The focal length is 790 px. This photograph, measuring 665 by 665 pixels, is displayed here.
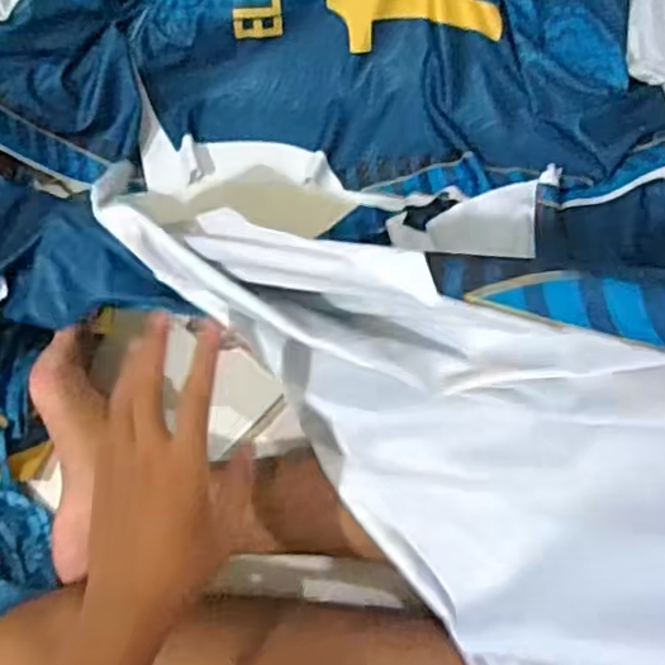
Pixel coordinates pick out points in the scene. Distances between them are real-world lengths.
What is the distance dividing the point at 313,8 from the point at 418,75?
133 millimetres

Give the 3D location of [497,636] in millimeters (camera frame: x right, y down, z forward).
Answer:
(104, 188, 522)

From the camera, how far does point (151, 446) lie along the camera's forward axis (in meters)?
0.472

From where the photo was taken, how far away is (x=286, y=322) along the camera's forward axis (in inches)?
20.81

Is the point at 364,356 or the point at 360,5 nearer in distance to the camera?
the point at 364,356

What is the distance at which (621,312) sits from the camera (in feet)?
1.043

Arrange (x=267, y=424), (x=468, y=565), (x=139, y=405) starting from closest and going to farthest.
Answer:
(x=139, y=405) < (x=468, y=565) < (x=267, y=424)

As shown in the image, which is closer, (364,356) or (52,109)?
(364,356)

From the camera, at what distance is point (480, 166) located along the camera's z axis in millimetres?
763

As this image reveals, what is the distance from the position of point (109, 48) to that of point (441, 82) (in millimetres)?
355

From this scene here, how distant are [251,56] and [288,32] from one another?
1.91 inches

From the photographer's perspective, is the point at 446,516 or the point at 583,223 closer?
the point at 446,516

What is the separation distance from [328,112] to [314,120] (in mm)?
18

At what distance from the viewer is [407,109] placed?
822 millimetres

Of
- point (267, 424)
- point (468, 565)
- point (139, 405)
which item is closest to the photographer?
point (139, 405)

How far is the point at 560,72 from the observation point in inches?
30.02

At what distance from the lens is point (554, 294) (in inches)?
13.44

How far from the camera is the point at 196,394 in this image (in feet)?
1.575

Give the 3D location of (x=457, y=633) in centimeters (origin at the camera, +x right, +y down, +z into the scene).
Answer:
(8.2, 19.3, 53.9)

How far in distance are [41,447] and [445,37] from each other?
21.73 inches

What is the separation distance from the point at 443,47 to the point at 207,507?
21.21 inches

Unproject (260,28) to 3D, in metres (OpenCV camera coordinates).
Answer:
(-0.077, -0.326, 0.813)

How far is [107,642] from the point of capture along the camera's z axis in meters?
0.423
